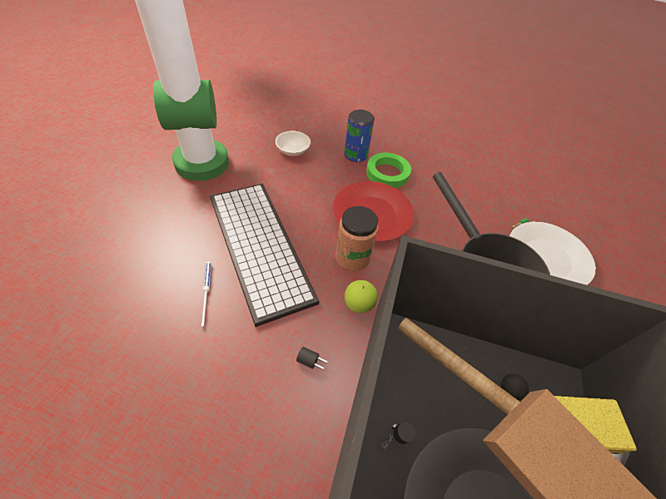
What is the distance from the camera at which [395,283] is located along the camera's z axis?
1.691 feet

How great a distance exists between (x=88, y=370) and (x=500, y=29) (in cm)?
192.2

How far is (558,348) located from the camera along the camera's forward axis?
0.660m

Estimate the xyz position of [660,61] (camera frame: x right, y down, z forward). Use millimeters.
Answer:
(1361, -780, 1546)

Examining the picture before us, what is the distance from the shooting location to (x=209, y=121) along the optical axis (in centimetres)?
81.3

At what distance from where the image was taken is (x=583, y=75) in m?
1.422

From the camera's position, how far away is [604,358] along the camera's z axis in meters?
0.633

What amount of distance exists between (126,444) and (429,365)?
508mm

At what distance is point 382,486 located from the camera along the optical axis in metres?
0.554

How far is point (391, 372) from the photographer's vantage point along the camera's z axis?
0.660m

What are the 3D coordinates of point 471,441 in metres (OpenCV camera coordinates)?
(0.193, 0.268, 0.519)

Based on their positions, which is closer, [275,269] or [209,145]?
[275,269]

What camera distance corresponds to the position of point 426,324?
2.369 feet

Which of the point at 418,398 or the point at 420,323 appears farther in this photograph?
the point at 420,323

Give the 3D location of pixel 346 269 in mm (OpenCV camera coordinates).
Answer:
(29, 41, 782)

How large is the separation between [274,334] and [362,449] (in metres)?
0.244

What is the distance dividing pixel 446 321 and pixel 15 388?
738 mm

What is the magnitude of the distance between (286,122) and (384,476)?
0.920m

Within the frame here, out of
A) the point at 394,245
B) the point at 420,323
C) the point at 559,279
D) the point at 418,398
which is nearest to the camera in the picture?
the point at 559,279

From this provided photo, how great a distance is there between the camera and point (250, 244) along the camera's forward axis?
795 millimetres

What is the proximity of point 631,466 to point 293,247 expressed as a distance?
0.652 meters

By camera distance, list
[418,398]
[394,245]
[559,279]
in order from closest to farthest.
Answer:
[559,279] < [418,398] < [394,245]
